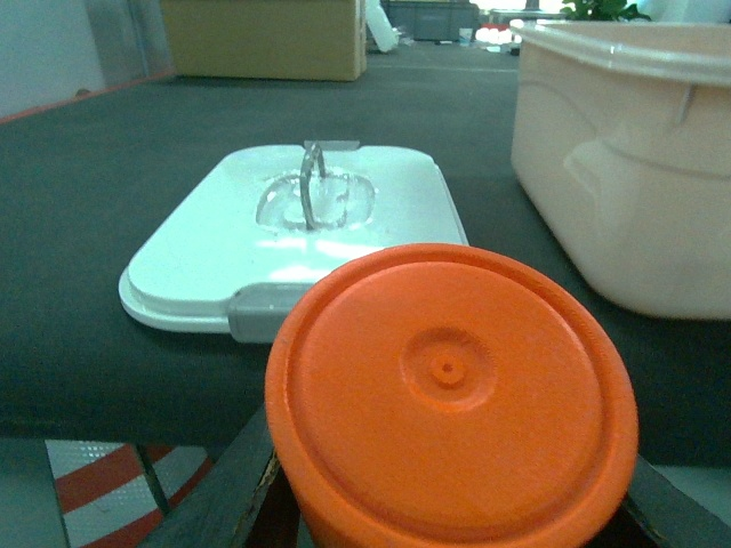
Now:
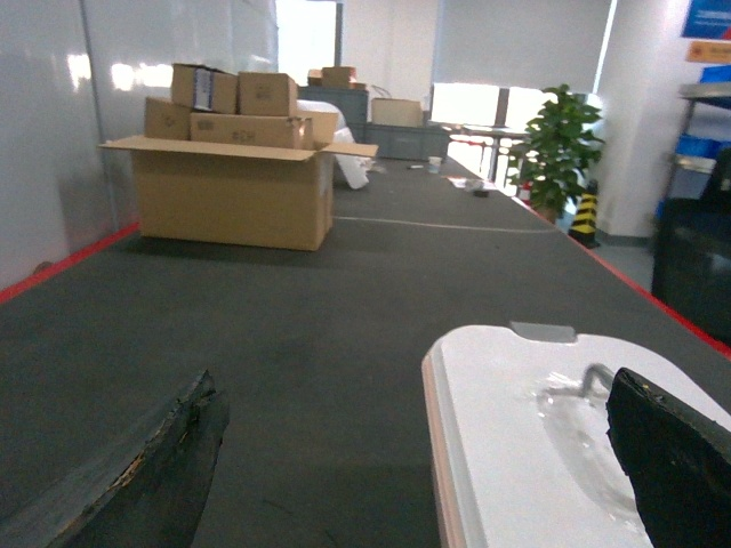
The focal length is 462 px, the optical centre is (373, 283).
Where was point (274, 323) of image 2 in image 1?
[322, 116]
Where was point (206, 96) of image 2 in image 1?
out of view
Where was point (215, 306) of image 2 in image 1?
[260, 108]
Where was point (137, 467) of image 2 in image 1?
on the gripper
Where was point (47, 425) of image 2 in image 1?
[118, 162]
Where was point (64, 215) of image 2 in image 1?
[96, 41]
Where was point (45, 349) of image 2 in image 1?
[102, 130]
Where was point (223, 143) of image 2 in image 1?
out of view
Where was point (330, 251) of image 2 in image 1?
[368, 81]
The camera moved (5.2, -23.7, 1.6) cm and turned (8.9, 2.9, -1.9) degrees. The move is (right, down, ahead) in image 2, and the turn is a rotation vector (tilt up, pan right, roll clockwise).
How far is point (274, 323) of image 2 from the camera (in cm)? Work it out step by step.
Match in image 1: (322, 116)
Lens distortion: small
Corrected for the turn = (322, 116) rotated by (-8.9, -2.9, 1.9) degrees = (305, 191)
Parallax in y = 191 - 323 = -132 px
Pixels from centre = 191 - 283 = -92 px
Depth = (focal length × move down - pixels from centre × move ahead) / parallax = (462 × (-23.7) - (-92) × 1.6) / (-132) = (-10949.4 - (-147.2)) / (-132) = -10802.2 / (-132) = 81.8 cm
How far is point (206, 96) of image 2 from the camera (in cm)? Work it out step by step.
Match in image 1: out of view, so can't triangulate
Depth by eye ≈ 112.4 cm
